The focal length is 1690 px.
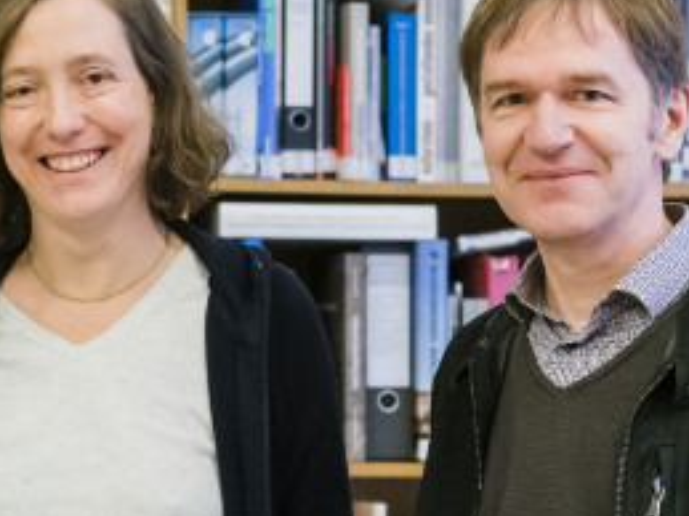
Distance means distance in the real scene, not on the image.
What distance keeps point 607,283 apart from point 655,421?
14 cm

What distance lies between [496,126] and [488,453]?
10.6 inches

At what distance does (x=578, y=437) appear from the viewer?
126cm

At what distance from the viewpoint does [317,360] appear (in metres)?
1.54

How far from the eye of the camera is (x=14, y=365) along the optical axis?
150 centimetres

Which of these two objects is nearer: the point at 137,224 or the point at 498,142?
the point at 498,142

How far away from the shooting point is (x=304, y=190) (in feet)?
8.04

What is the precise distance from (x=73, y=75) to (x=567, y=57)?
46cm

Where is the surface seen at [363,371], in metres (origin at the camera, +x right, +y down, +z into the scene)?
(0.03, 0.17, 2.49)

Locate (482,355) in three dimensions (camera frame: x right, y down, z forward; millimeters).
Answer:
(114, 81, 1422)

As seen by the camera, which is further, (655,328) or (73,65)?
(73,65)

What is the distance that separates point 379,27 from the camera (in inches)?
98.7

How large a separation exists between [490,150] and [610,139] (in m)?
0.10

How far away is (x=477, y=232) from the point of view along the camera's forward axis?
281cm

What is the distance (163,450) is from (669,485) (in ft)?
1.49

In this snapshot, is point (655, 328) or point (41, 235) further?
point (41, 235)

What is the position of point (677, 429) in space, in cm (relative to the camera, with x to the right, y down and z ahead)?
(23, 12, 121)

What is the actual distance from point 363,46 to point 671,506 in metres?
1.39

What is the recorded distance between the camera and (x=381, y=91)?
2512 mm

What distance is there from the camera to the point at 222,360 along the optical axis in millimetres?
1480

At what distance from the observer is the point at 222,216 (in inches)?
94.4
